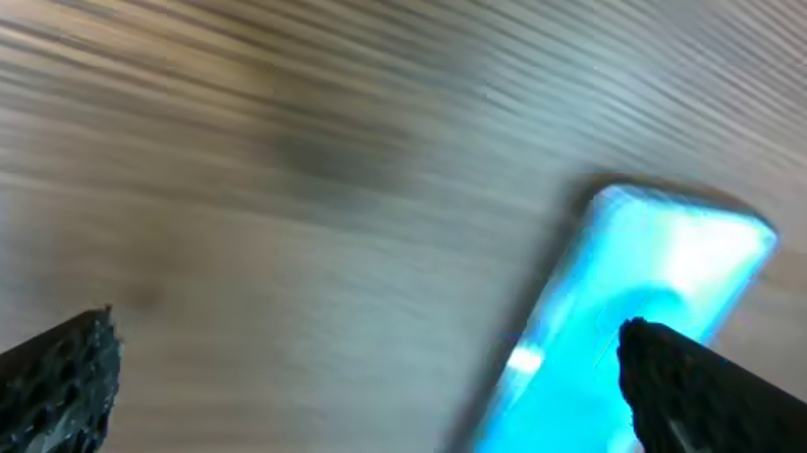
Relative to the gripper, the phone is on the right.
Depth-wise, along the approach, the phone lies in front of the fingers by 1.9 in.
